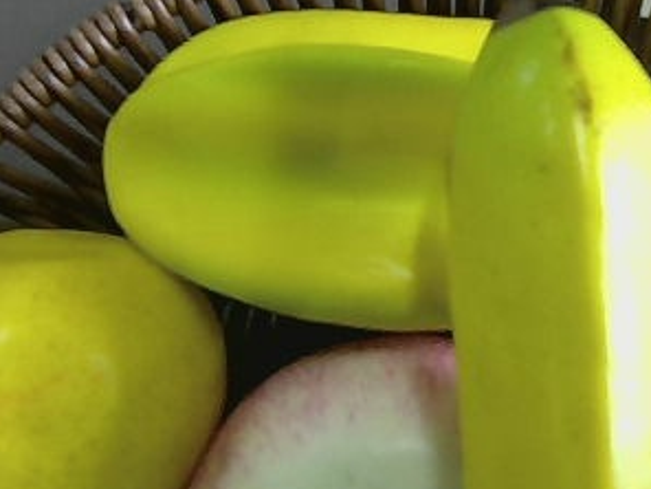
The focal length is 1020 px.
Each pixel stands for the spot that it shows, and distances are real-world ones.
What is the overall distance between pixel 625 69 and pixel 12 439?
0.107m

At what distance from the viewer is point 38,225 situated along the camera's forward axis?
0.217 meters

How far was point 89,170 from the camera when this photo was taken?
219 mm

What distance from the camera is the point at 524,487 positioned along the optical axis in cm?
11.1

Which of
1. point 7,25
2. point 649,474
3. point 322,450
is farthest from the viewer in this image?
point 7,25

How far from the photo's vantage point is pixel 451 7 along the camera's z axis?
8.28 inches

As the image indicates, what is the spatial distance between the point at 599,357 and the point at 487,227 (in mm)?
19

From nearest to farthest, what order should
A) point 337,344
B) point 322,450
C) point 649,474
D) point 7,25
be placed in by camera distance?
1. point 649,474
2. point 322,450
3. point 337,344
4. point 7,25

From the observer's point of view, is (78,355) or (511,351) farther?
(78,355)

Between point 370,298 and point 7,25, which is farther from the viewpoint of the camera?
point 7,25

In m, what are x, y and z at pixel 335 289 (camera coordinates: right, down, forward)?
(0.002, 0.007, 0.170)

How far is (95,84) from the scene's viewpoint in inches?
8.30

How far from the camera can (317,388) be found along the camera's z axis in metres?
0.169

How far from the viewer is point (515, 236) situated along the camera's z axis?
112 millimetres

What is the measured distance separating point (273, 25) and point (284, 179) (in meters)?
0.039

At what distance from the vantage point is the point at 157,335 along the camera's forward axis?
0.570ft

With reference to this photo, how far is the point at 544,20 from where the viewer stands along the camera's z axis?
0.385 feet

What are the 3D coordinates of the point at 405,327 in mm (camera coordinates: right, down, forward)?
(13, 14, 170)

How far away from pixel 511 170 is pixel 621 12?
105mm

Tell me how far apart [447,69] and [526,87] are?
0.058 meters

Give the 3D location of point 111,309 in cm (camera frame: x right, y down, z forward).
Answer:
(-3.6, 1.1, 17.2)
